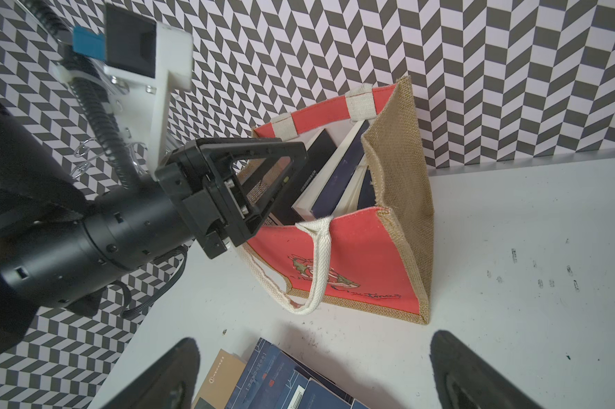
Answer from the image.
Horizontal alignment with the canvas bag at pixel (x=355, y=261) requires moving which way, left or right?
right
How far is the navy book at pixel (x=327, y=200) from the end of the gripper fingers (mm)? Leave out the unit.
186
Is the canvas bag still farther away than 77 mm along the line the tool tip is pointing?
Yes
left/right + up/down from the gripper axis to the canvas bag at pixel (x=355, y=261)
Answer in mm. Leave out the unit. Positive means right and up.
[65, -64]
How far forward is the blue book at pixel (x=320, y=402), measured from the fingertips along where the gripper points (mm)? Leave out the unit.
88
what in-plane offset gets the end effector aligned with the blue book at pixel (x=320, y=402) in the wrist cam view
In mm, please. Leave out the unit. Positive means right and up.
[31, -218]
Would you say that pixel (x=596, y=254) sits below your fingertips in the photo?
No
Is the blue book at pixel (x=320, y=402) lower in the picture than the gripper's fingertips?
Yes
